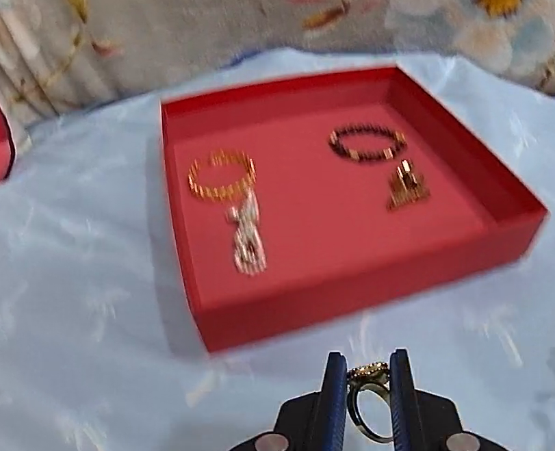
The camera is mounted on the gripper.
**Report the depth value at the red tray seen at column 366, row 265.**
about 0.222 metres

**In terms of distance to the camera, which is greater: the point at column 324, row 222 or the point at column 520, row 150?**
the point at column 520, row 150

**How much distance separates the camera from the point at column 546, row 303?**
about 0.248 metres

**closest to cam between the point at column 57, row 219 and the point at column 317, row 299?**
the point at column 317, row 299

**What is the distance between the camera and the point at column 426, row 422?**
about 0.078 metres

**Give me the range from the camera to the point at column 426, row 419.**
about 0.079 metres

